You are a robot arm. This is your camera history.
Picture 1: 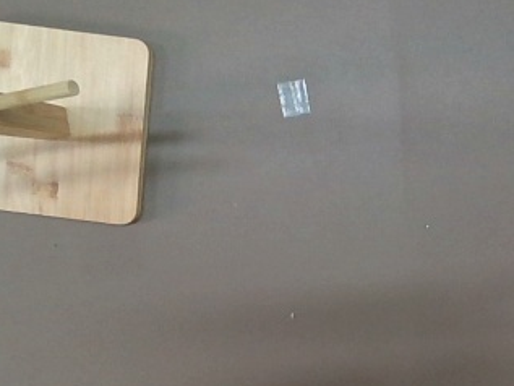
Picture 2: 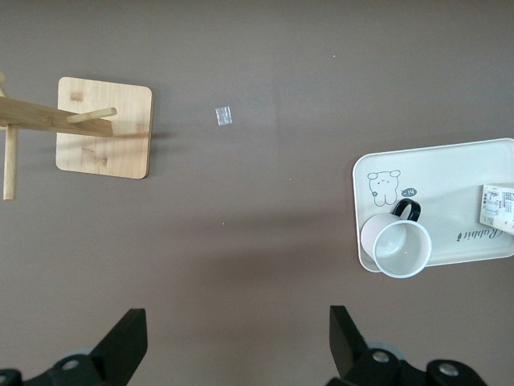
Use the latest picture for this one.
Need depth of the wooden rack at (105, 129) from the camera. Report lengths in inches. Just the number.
20.4

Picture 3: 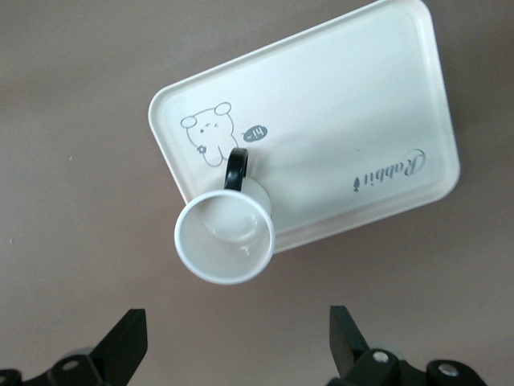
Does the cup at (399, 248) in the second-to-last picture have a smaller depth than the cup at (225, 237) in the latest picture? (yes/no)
no

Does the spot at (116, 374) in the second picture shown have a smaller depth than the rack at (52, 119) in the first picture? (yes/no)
yes

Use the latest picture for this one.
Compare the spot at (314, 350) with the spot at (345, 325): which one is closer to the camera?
spot at (345, 325)

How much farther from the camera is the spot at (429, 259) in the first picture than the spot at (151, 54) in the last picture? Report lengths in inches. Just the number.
8.4

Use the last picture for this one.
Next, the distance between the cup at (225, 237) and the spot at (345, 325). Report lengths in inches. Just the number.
10.6

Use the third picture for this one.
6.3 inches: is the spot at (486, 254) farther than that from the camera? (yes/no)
yes

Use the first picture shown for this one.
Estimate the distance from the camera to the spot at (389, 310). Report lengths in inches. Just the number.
21.7

